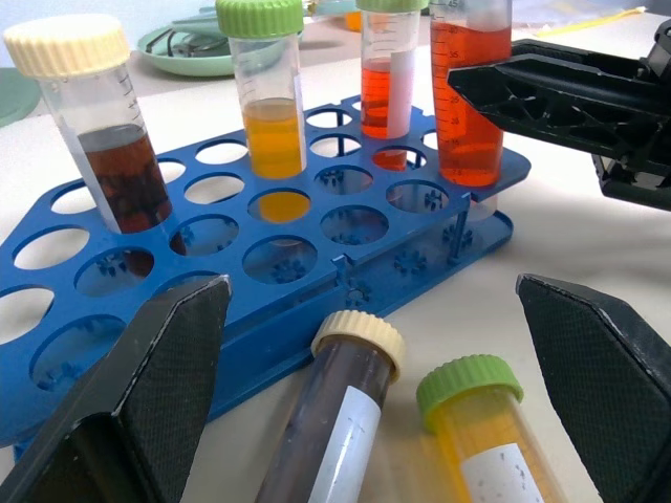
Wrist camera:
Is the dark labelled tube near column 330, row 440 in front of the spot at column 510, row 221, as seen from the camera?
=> Yes.
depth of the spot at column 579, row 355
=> 3.0 inches.
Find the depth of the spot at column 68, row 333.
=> 5.6 inches.
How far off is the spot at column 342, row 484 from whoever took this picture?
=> 4.5 inches.
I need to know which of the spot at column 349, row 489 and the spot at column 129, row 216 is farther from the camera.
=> The spot at column 129, row 216.
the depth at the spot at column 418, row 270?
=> 8.0 inches.
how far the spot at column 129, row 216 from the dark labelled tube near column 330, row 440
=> 4.7 inches.
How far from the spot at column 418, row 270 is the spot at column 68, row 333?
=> 5.8 inches.
